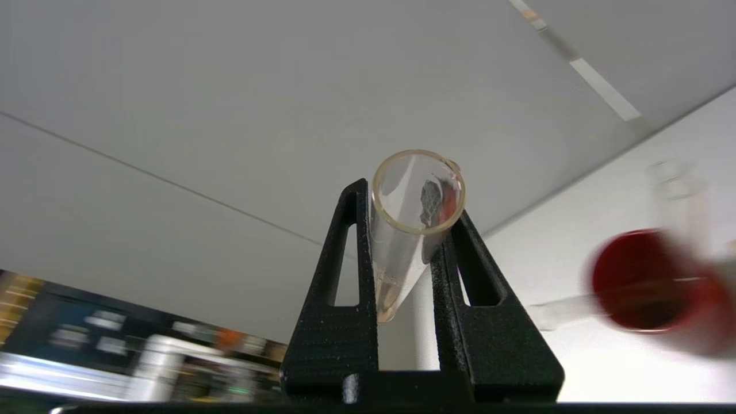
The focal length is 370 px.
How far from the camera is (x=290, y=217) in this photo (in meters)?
0.54

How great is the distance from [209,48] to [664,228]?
478 millimetres

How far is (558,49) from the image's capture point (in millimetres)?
342

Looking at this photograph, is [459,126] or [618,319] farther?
[459,126]

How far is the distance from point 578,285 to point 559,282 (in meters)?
0.03

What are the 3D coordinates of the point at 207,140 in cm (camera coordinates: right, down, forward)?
(-18.3, -7.5, 43.4)

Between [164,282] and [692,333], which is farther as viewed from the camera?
[164,282]

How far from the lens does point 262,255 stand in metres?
0.62

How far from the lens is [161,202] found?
1.714 ft

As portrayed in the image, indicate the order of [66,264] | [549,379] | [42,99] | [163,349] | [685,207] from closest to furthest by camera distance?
[549,379]
[685,207]
[42,99]
[66,264]
[163,349]

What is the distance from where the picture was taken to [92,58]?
0.36 m

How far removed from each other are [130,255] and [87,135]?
0.26 meters

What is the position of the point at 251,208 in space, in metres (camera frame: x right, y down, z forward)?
(-0.159, 0.006, 0.525)

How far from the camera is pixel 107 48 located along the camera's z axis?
0.35 m

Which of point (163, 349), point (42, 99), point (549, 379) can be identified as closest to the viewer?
point (549, 379)

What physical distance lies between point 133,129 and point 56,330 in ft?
6.95

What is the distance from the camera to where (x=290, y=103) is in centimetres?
39.1

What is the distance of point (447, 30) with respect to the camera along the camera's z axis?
33.0 centimetres

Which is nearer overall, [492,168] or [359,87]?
[359,87]

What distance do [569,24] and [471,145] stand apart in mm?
152

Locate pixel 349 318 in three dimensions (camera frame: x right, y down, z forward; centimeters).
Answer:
(-0.3, 2.4, 7.9)

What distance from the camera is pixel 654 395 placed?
317mm

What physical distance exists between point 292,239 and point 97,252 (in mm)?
340
